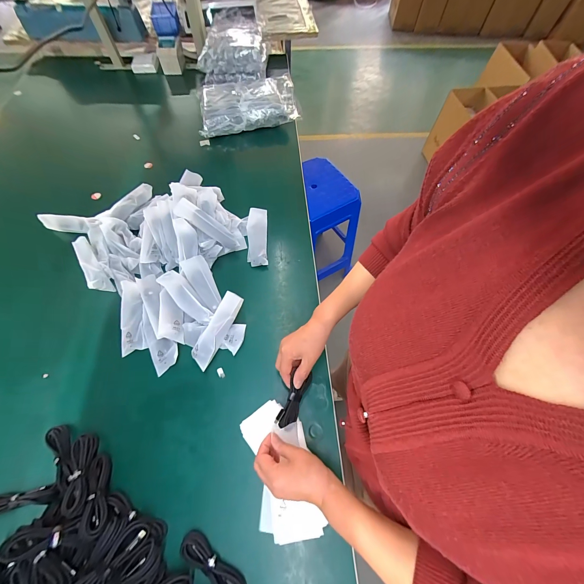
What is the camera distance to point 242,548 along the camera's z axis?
1.335 feet

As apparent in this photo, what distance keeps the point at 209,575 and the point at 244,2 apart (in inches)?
63.25

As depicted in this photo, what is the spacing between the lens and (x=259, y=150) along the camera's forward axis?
3.163 feet

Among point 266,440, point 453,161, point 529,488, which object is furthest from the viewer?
point 266,440

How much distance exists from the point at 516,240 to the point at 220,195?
673 millimetres

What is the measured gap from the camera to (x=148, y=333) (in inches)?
21.04

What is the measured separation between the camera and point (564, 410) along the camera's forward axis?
13.1cm

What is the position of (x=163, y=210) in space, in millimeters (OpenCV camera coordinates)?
(-307, -195, 628)

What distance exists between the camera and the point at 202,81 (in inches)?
39.45

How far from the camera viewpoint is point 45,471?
458 millimetres

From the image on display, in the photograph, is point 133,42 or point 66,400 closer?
point 66,400

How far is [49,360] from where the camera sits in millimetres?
538

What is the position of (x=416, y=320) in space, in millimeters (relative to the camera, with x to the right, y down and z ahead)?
(97, 22, 206)

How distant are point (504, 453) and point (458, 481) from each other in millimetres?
33

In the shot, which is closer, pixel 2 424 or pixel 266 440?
pixel 266 440

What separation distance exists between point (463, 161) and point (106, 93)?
1.363 meters

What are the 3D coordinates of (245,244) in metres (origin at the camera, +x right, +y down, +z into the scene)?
(-0.116, -0.120, 0.656)

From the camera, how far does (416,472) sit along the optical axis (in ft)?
0.600

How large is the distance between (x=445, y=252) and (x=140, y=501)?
22.51 inches

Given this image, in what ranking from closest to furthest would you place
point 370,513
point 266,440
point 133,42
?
point 370,513 < point 266,440 < point 133,42

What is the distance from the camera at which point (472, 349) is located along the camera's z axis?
0.557ft

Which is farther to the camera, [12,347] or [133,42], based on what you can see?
[133,42]

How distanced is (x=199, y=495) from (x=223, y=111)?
100.5 centimetres
